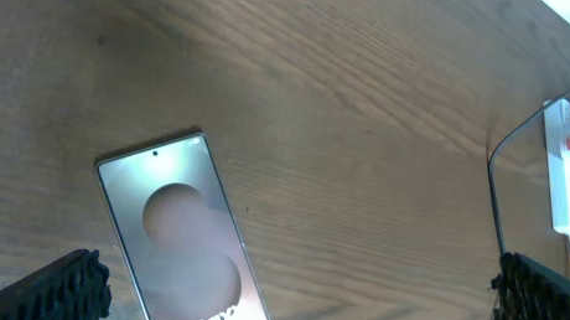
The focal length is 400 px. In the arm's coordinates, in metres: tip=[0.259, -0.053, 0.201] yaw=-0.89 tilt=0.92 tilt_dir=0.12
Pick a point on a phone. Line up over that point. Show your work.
Phone: pixel (187, 261)
Where the gripper would land: (123, 258)
Error right in the image: about 0.042 m
Error up in the image: about -0.001 m
Image right, in the arm's axes = (cos(yaw), sin(yaw)) = (cos(-0.89), sin(-0.89)) = (0.629, -0.777)
Image up, in the arm's axes = (-sin(yaw), cos(yaw)) = (0.777, 0.629)
Move = error right * image right + error up * image up = 0.042 * (0.629, -0.777) + (-0.001) * (0.777, 0.629) = (0.026, -0.033) m
Target = tip + move = (0.259, -0.053) + (0.026, -0.033) = (0.285, -0.086) m
Length of the move = sqrt(0.026^2 + (-0.033)^2) = 0.042 m
Lined up to begin with (within 0.02 m)? 0.042 >= 0.02, so no
